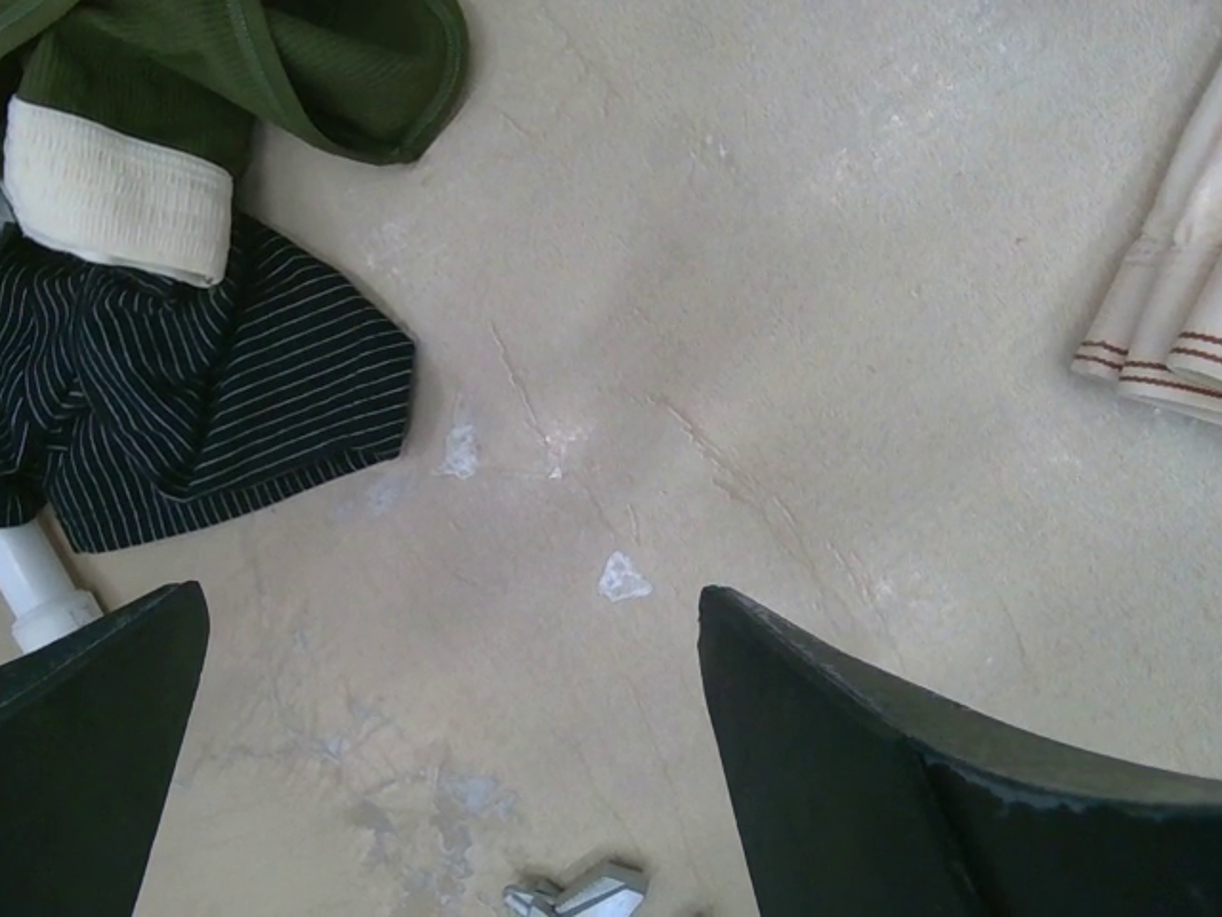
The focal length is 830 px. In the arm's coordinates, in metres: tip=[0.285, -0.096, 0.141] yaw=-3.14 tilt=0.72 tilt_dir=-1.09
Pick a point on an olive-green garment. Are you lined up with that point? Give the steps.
Olive-green garment: pixel (161, 67)
Going straight down, the gripper lands at: (616, 459)
Gap right in the image ≈ -0.133 m
Gap up in the image ≈ 0.117 m
Image right, in the arm's axes = (cos(yaw), sin(yaw)) = (cos(-3.14), sin(-3.14)) = (-1.000, -0.002)
Image up, in the arm's axes = (-sin(yaw), cos(yaw)) = (0.002, -1.000)
Move = gap right × image right + gap up × image up = -0.133 × (-1.000, -0.002) + 0.117 × (0.002, -1.000) = (0.133, -0.117) m
Target = tip + move = (0.285, -0.096) + (0.133, -0.117) = (0.418, -0.213) m
Distance to move = √(0.133² + (-0.117)²) = 0.177 m
Lined up (within 0.02 m)? 0.177 ≥ 0.02, so no
